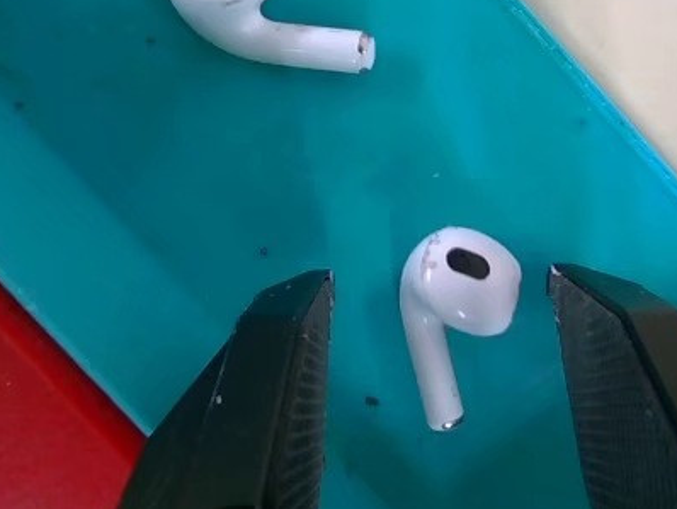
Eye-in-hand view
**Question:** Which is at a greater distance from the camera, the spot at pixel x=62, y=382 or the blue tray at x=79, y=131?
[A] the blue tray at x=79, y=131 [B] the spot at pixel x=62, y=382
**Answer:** [A]

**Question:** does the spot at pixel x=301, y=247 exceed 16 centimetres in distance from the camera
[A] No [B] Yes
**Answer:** [A]

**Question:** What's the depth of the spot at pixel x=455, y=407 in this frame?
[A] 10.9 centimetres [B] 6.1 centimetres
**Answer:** [A]

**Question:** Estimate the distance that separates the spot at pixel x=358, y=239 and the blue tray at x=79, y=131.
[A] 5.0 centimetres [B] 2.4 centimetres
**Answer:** [A]

